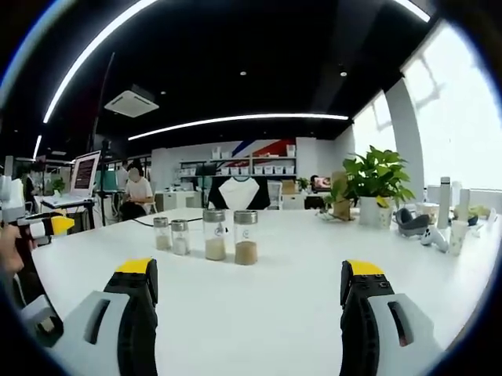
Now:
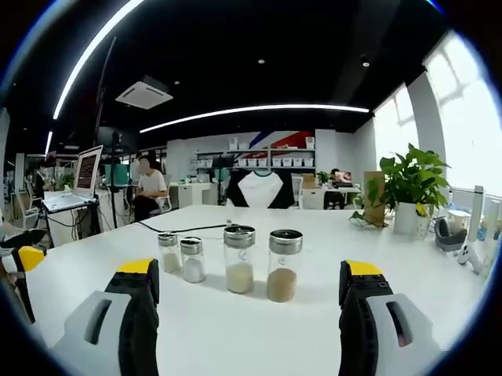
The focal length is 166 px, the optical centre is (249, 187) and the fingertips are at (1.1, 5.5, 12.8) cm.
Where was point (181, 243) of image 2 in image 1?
[171, 222]
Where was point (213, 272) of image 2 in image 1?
[196, 248]
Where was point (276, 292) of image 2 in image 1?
[242, 257]
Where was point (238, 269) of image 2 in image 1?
[214, 239]
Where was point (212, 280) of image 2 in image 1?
[195, 253]
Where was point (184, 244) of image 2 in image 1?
[174, 222]
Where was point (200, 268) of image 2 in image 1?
[186, 243]
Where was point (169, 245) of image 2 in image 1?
[162, 226]
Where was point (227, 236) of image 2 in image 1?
[207, 213]
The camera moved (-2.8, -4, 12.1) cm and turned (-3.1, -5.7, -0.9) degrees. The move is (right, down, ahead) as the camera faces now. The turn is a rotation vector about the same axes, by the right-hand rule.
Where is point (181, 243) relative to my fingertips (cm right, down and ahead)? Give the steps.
In image 1: (171, 222)
Lens distortion: small
With the camera's turn undone = (171, 222) rotated by (3.1, 5.7, 0.9) degrees = (191, 210)
Parallax in y = 210 - 243 = -33 px
Pixels from centre = 210 - 187 = 23 px
Depth = (focal length · move down - pixels from centre · move ahead) / parallax = (166 · (-4) - 23 · 12.1) / (-33) = (-664 - 278.3) / (-33) = -942.3 / (-33) = 28.6 cm
Right of the camera ≈ -12.9 cm
Down from the camera ≈ 10.6 cm
From the fingertips = (right, down, depth) - fingertips = (-12.9, 10.6, 28.6) - (1.1, 5.5, 12.8) = (-14.0, 5.1, 15.8) cm
Between the fingers? no
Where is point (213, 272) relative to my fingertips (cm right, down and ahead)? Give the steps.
In image 1: (196, 248)
Lens distortion: too large to triangulate
Depth by eye ≈ 32.9 cm
Right of the camera ≈ -7.9 cm
Down from the camera ≈ 19.0 cm
From the fingertips = (right, down, depth) - fingertips = (-7.9, 19.0, 32.9) - (1.1, 5.5, 12.8) = (-9.0, 13.5, 20.1) cm
Between the fingers? no
